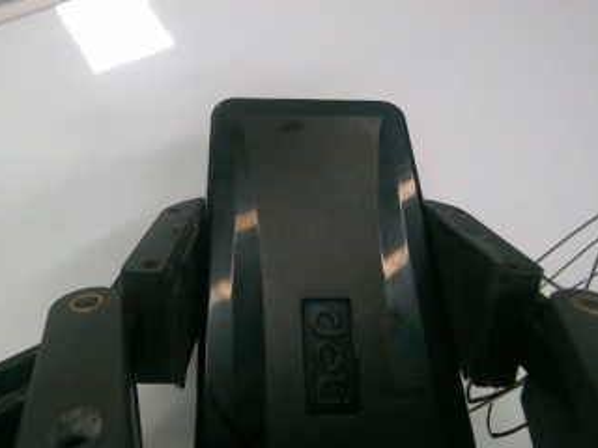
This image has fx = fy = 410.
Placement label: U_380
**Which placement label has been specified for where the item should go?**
U_380

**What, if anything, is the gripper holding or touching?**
The gripper is holding a black, rounded rectangular object marked "deli" between its jaws.

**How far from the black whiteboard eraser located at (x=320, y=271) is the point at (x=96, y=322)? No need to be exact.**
0.04m.

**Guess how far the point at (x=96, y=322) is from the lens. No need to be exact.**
0.06m.

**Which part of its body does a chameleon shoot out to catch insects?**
Its long, sticky tongue

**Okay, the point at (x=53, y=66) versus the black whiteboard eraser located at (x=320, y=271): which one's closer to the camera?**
The black whiteboard eraser located at (x=320, y=271).

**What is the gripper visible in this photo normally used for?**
It is normally used for grasping and holding objects.

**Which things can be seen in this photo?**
A black object with rounded corners, dark gripper jaws, several thin wires and a pale surface with a bright patch are in view.

